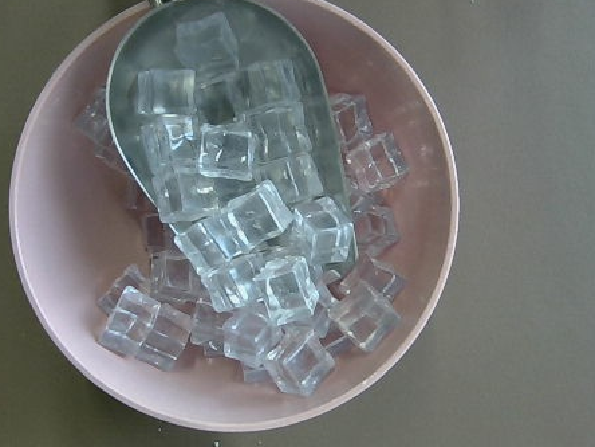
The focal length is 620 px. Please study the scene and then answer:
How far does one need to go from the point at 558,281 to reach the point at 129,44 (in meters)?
0.270

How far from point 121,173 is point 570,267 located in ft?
0.864

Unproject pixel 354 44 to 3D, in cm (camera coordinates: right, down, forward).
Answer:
(2.6, -8.2, 29.0)

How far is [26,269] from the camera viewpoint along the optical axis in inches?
10.56

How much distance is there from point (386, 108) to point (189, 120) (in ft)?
0.317

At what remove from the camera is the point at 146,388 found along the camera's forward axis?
28.3 cm

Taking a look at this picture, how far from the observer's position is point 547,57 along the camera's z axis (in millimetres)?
378

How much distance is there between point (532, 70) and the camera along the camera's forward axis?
37.7 centimetres

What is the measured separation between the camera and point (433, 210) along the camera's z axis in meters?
0.292

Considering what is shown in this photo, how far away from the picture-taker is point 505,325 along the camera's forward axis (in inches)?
14.42

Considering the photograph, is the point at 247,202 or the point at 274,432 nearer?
the point at 247,202

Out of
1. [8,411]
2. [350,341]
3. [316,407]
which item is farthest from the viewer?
[8,411]

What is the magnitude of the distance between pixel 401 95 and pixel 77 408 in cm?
25.4

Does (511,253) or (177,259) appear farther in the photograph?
(511,253)

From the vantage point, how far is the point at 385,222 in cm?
32.8

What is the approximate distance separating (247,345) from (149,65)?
0.135 metres

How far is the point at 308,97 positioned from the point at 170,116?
0.210ft

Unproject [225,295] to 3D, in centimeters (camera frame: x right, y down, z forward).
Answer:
(-3.3, 3.3, 28.4)

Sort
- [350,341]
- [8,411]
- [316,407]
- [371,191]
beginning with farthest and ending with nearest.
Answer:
1. [8,411]
2. [371,191]
3. [350,341]
4. [316,407]

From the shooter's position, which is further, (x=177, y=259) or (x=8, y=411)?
(x=8, y=411)

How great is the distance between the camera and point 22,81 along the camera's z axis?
1.222 ft

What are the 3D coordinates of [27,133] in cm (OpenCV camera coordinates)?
(-12.0, -4.0, 27.2)

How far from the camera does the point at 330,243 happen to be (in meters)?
0.279
